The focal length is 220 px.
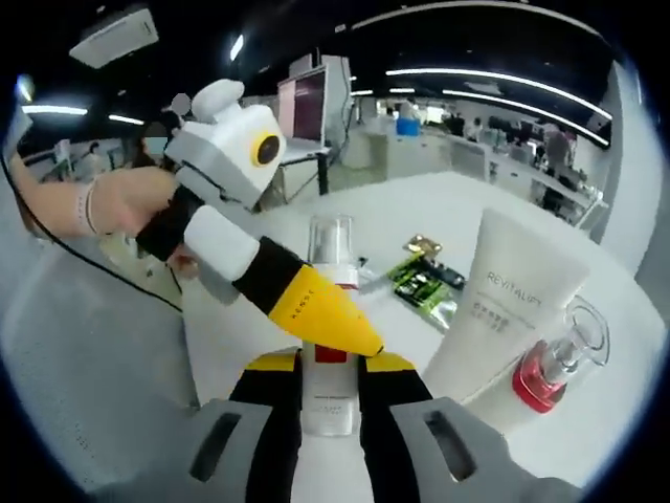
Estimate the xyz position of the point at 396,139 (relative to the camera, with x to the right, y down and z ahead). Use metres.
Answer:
(0.840, -1.466, 2.540)

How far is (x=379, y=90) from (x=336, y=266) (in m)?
4.945

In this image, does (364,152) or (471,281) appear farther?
(364,152)

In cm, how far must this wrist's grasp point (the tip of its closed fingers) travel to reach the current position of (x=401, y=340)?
13.7

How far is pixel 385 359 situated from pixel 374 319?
0.576ft

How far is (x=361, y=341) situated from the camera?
0.291 ft

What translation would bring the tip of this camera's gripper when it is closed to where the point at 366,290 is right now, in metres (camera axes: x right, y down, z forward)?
(0.032, -0.009, 0.140)

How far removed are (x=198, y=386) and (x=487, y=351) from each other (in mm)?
265

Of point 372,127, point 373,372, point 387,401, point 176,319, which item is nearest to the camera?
point 387,401

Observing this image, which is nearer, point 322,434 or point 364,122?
point 322,434

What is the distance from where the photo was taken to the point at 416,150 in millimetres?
2309

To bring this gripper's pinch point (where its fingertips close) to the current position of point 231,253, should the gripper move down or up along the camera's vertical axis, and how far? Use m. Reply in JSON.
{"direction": "up", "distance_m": 0.055}

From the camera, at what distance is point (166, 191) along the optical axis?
10.1cm

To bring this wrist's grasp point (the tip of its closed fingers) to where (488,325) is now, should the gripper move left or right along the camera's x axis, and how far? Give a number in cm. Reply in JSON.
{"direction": "right", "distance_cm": 6.8}

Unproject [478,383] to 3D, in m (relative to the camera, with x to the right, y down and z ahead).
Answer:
(0.090, 0.080, 0.096)

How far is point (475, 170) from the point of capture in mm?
1518

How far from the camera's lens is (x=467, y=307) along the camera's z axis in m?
0.098

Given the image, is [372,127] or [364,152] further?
[364,152]

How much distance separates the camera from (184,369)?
0.193 m

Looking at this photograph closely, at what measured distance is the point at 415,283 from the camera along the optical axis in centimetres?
31.0

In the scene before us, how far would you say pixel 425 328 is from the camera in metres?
0.246

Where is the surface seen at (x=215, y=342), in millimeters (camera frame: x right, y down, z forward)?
(-145, 111, 233)

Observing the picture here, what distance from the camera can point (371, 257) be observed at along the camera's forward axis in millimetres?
374

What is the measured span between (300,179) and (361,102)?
10.930 ft

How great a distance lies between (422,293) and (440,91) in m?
4.759

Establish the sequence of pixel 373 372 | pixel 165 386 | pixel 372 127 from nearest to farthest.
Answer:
pixel 373 372 → pixel 165 386 → pixel 372 127
